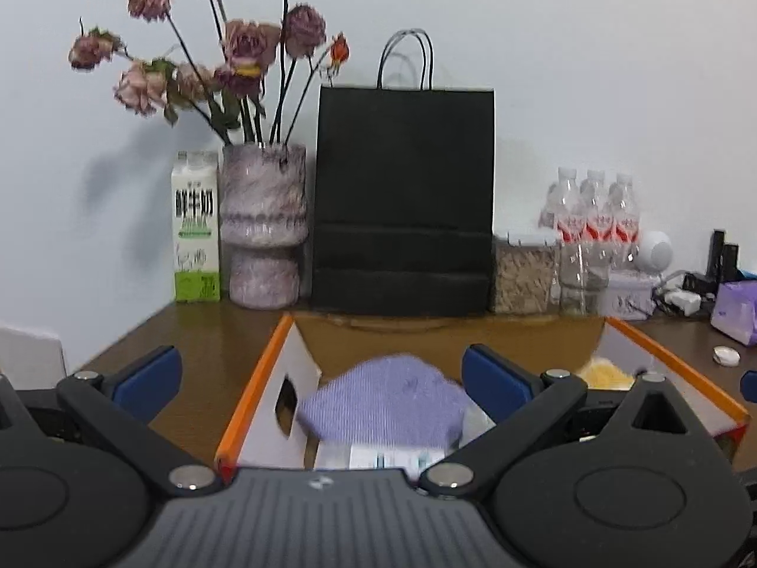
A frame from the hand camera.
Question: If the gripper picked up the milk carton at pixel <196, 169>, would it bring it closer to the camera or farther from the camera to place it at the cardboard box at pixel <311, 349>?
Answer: closer

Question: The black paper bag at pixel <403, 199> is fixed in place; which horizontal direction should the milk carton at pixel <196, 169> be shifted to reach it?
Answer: right

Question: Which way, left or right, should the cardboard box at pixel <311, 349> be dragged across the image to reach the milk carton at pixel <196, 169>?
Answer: left

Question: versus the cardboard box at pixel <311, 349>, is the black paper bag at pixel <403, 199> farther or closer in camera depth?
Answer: farther

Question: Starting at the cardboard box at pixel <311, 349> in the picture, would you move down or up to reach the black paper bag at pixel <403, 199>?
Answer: up

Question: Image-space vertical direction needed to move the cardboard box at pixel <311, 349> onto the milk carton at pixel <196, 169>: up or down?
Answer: up

